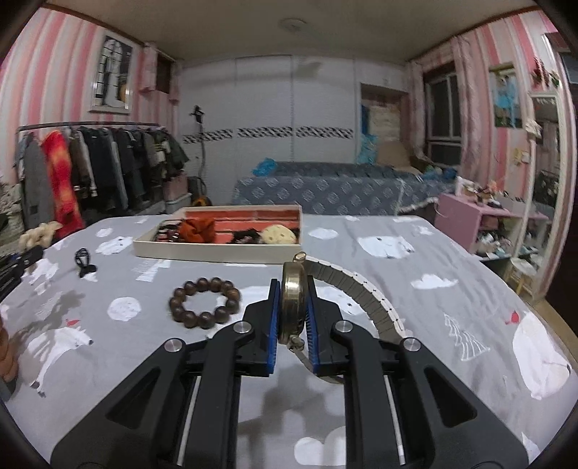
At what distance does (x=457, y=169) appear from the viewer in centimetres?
207.4

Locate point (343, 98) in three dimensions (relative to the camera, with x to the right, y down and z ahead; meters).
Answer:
(0.870, -2.082, 3.038)

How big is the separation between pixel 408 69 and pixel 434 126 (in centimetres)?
103.8

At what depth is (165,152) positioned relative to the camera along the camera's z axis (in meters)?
2.16

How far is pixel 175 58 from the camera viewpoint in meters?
2.53

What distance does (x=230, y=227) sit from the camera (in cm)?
51.7

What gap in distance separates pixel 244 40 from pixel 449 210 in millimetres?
3441

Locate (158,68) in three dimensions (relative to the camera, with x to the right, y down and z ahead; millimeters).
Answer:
(-1958, -2423, 2253)

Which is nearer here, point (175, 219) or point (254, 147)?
point (175, 219)

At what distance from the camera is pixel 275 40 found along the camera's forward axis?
2468 millimetres

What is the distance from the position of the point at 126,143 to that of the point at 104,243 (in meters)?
1.66

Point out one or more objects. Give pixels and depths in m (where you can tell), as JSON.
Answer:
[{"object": "orange scrunchie", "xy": [195, 227], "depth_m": 0.401}, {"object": "pink side table", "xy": [473, 220], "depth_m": 1.157}, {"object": "brass-cased wristwatch", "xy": [293, 303], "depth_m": 0.094}, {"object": "brown wooden bead bracelet", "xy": [205, 302]}]

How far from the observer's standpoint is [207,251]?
359 millimetres

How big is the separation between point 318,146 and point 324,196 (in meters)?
2.07

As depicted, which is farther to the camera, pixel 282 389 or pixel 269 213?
pixel 269 213

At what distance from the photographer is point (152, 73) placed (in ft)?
6.45

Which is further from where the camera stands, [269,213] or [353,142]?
[353,142]

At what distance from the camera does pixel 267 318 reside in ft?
0.27
